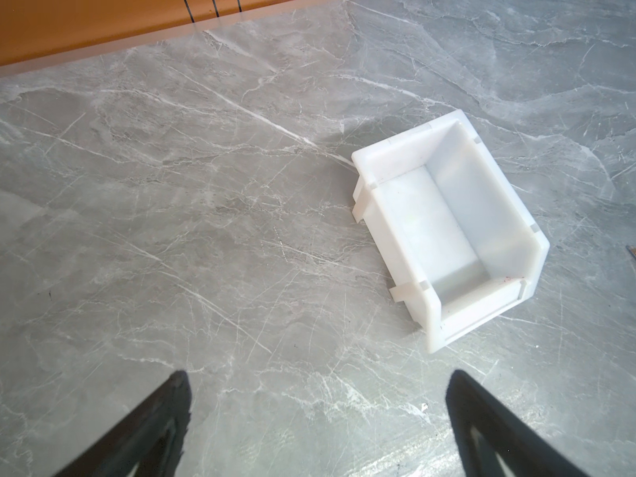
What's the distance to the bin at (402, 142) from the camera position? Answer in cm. 24.5
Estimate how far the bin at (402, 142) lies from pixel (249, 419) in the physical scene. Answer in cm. 28.1
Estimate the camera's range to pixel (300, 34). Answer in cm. 37.6
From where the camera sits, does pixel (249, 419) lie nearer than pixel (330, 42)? Yes.
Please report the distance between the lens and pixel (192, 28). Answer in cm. 37.6
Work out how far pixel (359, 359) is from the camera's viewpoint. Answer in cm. 26.8
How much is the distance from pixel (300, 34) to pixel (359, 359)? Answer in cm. 40.5
